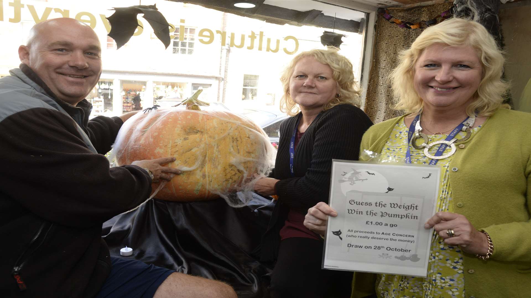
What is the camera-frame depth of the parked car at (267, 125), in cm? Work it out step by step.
Edge pixels: (241, 110), (278, 146)
Actual span across the view ≈ 35.0 cm
Span in the image = √((278 − 241)² + (146 − 110)²) = 52 px
Focal length ≈ 370 px
Depth = focal length × actual span ÷ span in the image = 370 × 35.0 ÷ 52 = 249.0 cm
